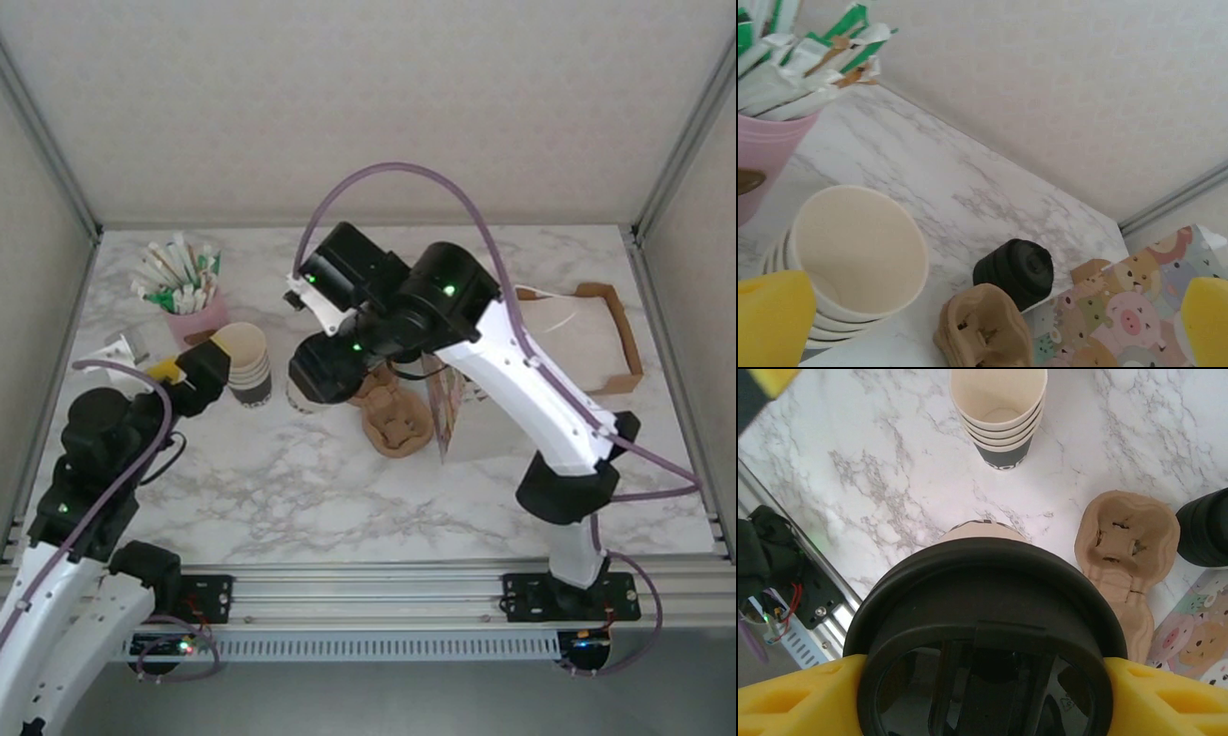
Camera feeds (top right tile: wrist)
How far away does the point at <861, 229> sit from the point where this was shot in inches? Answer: 10.0
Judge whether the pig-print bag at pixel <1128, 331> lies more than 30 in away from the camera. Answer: No
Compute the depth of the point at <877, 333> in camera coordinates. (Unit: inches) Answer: 14.6
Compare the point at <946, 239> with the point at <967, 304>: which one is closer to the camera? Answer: point at <967, 304>
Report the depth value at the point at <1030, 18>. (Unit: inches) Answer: 22.1
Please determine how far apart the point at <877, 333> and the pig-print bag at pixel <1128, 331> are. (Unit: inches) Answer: 10.4
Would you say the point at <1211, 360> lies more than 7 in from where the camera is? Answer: No
